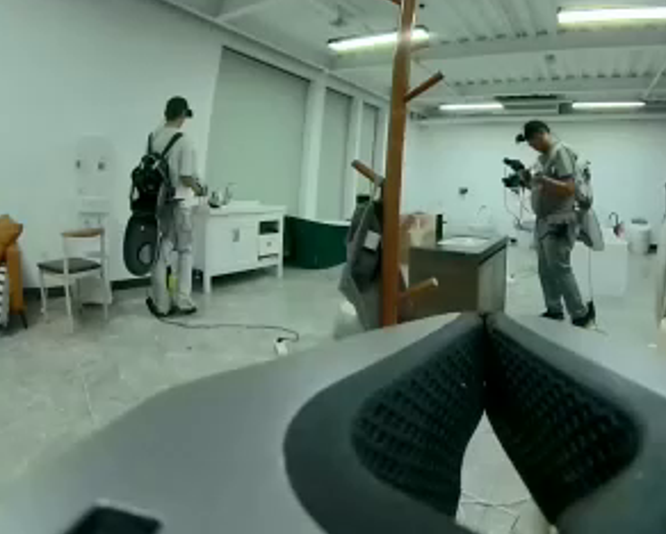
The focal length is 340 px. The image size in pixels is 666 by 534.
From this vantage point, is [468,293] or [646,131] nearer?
[468,293]

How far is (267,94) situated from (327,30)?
146.9cm

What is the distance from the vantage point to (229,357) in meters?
3.14

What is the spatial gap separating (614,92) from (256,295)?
21.151 ft

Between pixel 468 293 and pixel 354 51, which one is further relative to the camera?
pixel 354 51

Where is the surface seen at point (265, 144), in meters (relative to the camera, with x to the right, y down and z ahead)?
(-1.179, -1.905, 5.735)

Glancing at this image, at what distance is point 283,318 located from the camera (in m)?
3.96

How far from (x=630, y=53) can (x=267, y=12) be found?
537.8cm

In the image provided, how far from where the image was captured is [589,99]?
4.33 m

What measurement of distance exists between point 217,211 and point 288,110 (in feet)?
7.87

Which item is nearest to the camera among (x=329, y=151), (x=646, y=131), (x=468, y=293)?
(x=468, y=293)

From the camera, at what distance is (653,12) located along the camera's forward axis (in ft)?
5.22

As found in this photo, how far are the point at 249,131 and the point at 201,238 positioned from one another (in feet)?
6.28

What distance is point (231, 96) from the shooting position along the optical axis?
5.00 m

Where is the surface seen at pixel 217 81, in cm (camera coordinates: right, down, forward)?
(-182.6, -248.1, 476.8)

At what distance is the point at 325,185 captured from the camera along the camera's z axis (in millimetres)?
6941

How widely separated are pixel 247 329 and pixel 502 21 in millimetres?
4580

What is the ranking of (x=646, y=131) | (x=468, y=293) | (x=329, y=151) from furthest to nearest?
(x=329, y=151)
(x=646, y=131)
(x=468, y=293)

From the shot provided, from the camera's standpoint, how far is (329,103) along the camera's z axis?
21.185 feet

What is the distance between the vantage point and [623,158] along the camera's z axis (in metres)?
4.40

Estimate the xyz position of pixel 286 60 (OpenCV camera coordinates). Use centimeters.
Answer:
(-100.1, -327.7, 533.4)

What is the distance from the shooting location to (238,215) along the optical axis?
4.88 metres

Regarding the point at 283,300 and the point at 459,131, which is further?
the point at 459,131
